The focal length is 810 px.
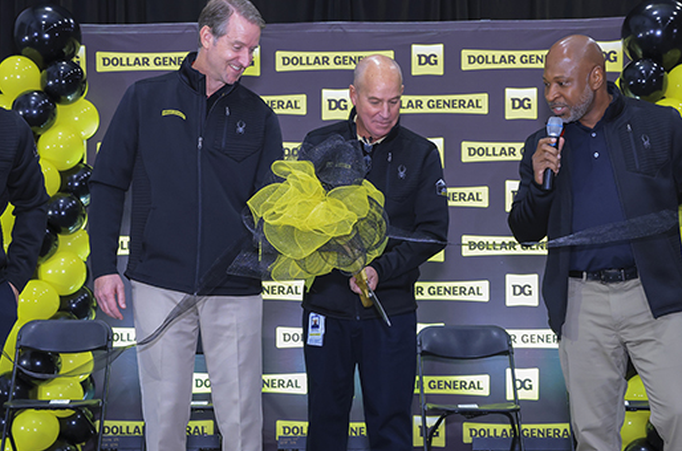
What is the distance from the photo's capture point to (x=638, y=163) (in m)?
2.81

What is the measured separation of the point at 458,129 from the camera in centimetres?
506

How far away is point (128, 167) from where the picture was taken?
2779mm

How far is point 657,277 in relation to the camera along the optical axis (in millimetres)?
2725

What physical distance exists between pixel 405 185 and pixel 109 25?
2.77 meters

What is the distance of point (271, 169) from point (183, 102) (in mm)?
383

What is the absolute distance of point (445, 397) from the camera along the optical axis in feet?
16.2

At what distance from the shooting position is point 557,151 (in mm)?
2681

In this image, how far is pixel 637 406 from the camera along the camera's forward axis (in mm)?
4461

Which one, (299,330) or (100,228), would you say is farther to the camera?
(299,330)

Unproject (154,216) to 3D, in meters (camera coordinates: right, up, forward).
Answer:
(-0.63, 0.03, 2.70)

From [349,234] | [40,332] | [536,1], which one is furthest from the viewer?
[536,1]

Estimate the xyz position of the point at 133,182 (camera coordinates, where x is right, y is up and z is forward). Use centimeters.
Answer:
(-73, 15, 281)

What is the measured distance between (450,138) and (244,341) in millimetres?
2684

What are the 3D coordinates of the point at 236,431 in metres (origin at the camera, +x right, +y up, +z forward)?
(-0.35, -0.70, 2.69)

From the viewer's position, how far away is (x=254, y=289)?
2785 mm

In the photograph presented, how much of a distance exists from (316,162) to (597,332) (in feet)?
3.66

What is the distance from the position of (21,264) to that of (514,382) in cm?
281

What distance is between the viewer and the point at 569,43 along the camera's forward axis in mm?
2802

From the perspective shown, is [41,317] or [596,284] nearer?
[596,284]

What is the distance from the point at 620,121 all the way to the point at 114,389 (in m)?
3.35

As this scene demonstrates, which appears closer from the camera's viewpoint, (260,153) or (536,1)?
(260,153)

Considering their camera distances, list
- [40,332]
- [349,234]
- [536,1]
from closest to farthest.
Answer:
[349,234] < [40,332] < [536,1]
